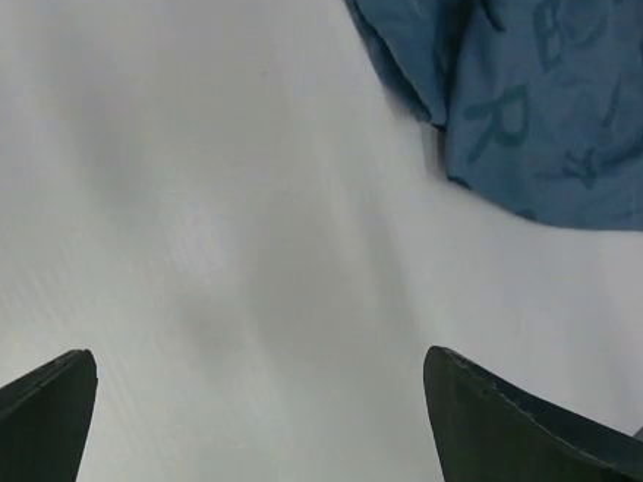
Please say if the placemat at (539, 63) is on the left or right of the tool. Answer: right
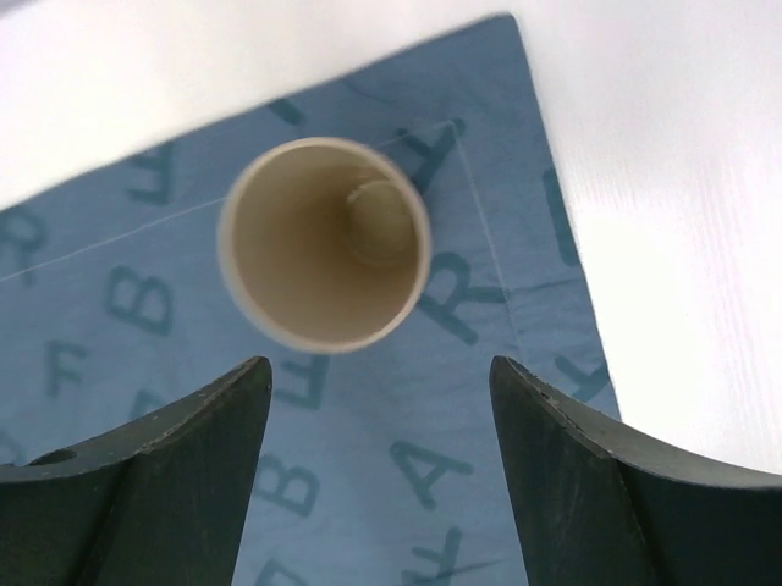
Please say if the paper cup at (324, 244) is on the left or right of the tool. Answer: left
